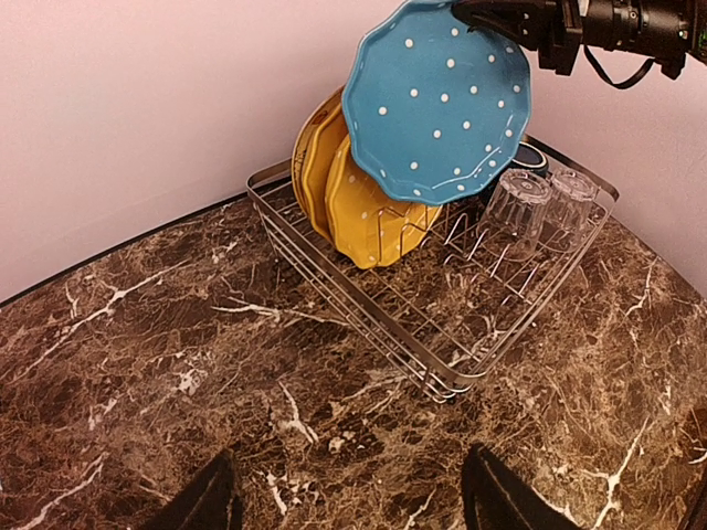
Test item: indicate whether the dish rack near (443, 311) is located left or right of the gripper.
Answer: In the photo, the dish rack is found to the right of the gripper.
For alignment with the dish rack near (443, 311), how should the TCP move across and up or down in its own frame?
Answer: The sideways and vertical offset from the gripper's axis to the dish rack near (443, 311) is 109 mm right and 132 mm down.
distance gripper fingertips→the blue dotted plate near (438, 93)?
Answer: The distance from the fingertips to the blue dotted plate is 310 mm.
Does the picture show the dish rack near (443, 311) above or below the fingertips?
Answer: In the picture, the dish rack near (443, 311) is above the fingertips.
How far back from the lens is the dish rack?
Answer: The distance from the camera to the dish rack is 422 mm.
